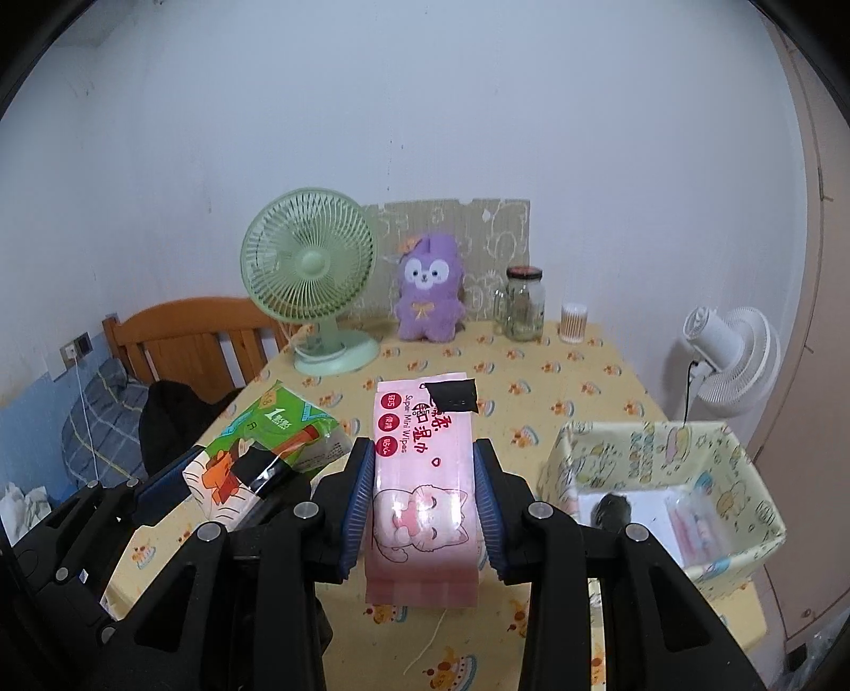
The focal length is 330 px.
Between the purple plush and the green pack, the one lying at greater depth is the purple plush.
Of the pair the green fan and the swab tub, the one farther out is the swab tub.
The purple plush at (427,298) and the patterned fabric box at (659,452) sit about 50 centimetres from each other.
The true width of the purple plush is 12 centimetres.
